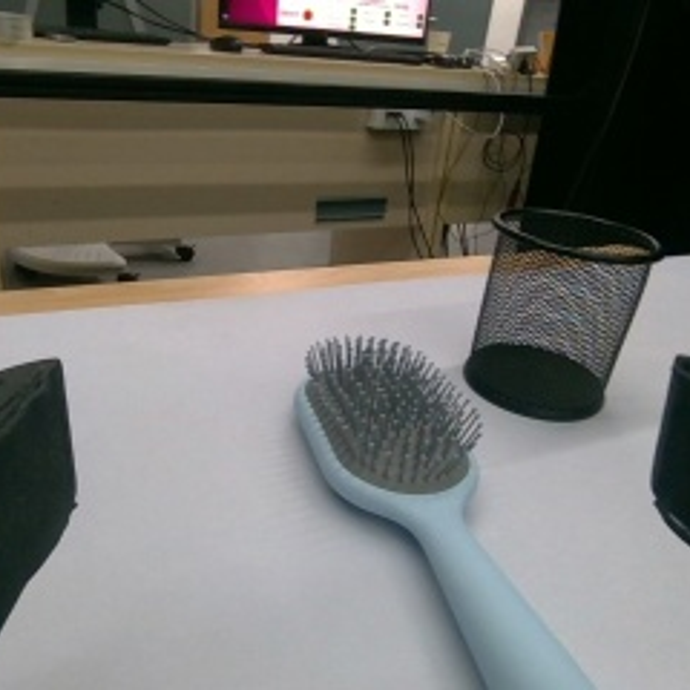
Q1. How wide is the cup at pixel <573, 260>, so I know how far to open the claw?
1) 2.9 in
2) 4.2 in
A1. 1) 2.9 in

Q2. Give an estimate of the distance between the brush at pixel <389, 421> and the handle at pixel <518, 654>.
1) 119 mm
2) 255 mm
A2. 1) 119 mm

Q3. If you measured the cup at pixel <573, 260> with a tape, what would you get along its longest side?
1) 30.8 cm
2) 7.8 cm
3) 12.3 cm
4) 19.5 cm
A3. 3) 12.3 cm

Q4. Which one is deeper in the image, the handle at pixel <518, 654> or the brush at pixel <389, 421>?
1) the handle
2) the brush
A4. 2) the brush

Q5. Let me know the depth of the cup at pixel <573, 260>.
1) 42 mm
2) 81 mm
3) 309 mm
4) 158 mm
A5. 3) 309 mm

